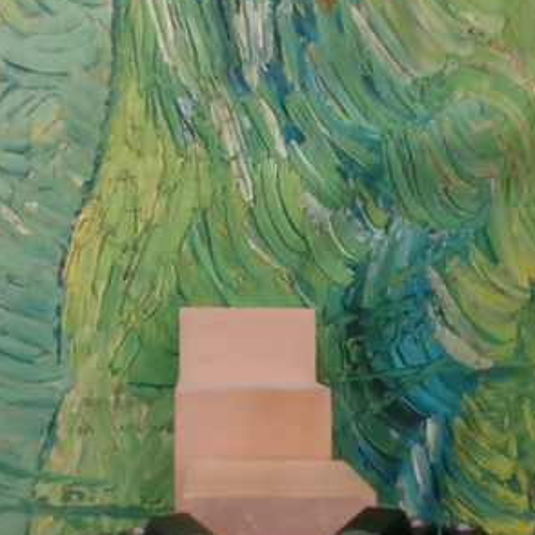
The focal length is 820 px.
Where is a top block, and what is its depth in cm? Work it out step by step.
Location: (242, 344)
Opposite edges: (181, 346), (315, 346)
Span in the image = 315 - 181 = 134 px
Real span ≈ 5.9 cm
Distance from the camera = focal length * real span / span in the image = 820 * 5.9 / 134 = 36.1 cm
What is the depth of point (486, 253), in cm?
43.5
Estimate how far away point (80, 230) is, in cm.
40.9
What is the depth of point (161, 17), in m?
0.417
